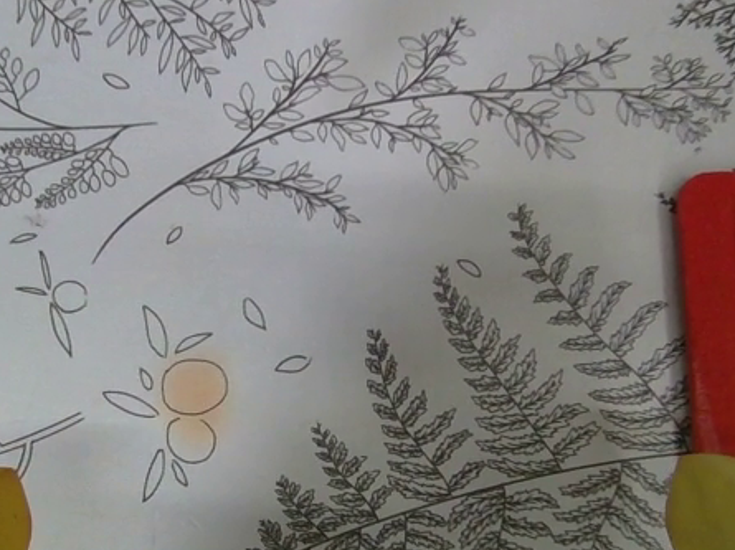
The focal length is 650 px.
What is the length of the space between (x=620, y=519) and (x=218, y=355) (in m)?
0.083

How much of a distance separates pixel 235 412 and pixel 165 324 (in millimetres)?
22

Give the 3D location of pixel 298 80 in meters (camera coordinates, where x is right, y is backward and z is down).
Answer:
(-0.014, -0.128, -0.039)

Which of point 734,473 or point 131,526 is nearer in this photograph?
point 734,473

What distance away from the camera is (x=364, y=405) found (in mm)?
125

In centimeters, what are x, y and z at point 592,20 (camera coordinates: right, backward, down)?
(4.6, -13.2, -5.2)

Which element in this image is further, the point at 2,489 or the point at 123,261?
the point at 123,261

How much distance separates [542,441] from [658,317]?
33mm

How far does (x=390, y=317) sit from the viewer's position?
0.413 feet

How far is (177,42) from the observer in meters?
0.128

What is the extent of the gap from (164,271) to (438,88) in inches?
2.59

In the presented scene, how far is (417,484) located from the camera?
0.124 m

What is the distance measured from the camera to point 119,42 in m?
0.127

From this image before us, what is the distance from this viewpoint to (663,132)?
0.429 ft

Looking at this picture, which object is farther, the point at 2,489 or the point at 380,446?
the point at 380,446

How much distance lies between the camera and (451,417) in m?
0.125

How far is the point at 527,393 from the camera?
126 mm

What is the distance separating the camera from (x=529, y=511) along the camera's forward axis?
4.91 inches

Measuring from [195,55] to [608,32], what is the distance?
84 millimetres

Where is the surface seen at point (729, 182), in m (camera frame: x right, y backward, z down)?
(0.070, -0.126, -0.018)

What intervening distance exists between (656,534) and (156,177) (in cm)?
11.9
